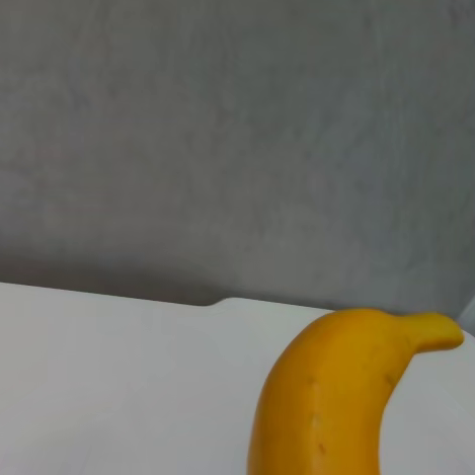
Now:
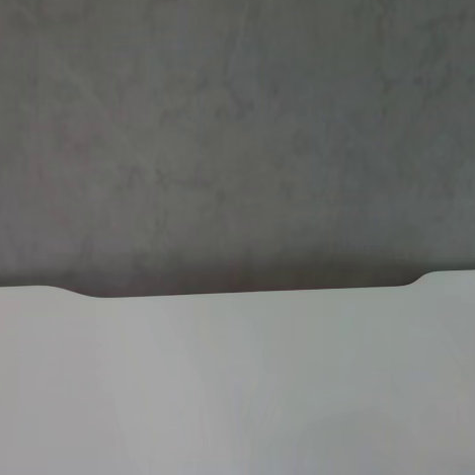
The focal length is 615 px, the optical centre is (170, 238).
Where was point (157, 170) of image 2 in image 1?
out of view
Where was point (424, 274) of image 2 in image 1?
[225, 299]
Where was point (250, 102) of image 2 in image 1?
[85, 99]
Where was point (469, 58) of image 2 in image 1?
[298, 109]
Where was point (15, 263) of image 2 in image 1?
out of view
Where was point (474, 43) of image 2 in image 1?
[305, 96]
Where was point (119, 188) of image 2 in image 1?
out of view
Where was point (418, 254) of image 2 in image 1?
[223, 280]
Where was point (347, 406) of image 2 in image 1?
[112, 419]
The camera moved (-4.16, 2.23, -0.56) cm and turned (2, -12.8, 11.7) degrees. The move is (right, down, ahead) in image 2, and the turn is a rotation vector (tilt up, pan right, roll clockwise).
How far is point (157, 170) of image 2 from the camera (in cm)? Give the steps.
Same point in image 1: out of view, so can't triangulate
Depth ≈ 52.0 cm
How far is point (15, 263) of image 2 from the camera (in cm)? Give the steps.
Same point in image 1: out of view, so can't triangulate
Depth ≈ 54.0 cm
